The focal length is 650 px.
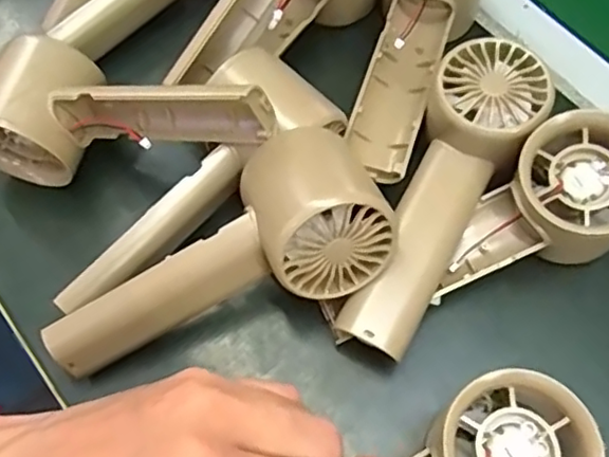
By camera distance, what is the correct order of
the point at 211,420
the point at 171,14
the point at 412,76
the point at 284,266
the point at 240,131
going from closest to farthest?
the point at 211,420
the point at 284,266
the point at 240,131
the point at 412,76
the point at 171,14

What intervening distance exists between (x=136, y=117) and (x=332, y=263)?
12.5cm

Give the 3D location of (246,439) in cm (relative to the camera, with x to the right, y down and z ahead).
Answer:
(-1.8, 6.6, 20.4)

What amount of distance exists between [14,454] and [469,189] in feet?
0.709

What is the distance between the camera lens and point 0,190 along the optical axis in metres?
0.347

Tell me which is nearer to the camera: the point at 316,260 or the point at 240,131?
the point at 316,260

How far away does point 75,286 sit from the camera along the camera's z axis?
11.27 inches

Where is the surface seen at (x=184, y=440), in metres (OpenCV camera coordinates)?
(-0.035, 0.063, 0.191)

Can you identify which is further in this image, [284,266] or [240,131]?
[240,131]

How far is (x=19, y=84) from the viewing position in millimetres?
302

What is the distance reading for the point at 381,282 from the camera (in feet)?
0.943

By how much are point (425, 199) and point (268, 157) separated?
0.077 meters

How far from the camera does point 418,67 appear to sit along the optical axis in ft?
1.122

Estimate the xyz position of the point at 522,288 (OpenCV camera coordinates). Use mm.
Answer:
(107, 29, 317)

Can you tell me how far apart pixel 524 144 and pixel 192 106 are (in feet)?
0.494

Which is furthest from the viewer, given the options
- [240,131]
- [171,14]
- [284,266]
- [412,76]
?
[171,14]

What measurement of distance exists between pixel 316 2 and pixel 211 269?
0.549 feet

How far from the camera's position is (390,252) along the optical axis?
27.5 cm

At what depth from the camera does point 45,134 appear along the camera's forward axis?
31.2 centimetres

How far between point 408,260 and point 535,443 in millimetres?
92

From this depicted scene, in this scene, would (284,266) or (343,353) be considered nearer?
(284,266)

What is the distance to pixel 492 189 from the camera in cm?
30.6

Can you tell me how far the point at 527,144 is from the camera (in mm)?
285
